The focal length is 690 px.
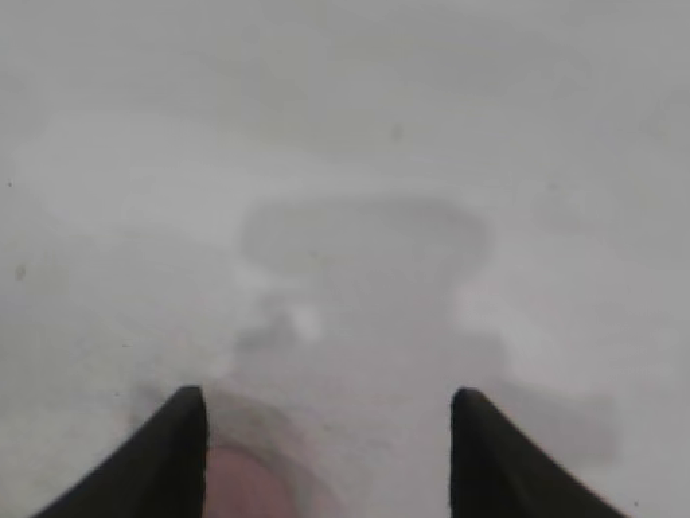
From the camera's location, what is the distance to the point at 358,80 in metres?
0.241

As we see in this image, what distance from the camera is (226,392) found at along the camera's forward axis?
0.238 meters

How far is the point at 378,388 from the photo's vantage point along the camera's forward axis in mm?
235

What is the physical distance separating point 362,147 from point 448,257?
0.048 m

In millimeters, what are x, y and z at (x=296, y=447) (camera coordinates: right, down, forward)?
(-17, 65, 237)

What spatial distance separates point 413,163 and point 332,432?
96 millimetres

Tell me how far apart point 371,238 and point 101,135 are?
102 mm

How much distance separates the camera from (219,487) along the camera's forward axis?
0.732 feet

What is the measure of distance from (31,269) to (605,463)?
20.6 cm

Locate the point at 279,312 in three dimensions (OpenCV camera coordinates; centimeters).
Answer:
(-2.3, 1.8, 23.6)

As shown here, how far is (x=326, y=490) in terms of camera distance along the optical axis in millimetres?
237

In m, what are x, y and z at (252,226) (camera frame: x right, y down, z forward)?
(-0.032, -0.011, 0.237)

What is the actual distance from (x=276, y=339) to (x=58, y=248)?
0.083m

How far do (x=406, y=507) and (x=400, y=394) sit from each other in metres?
0.039

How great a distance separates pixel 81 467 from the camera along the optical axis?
0.794 ft

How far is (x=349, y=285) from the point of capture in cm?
23.5

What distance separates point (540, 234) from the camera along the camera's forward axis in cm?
23.4

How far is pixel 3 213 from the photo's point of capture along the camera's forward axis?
0.243 m
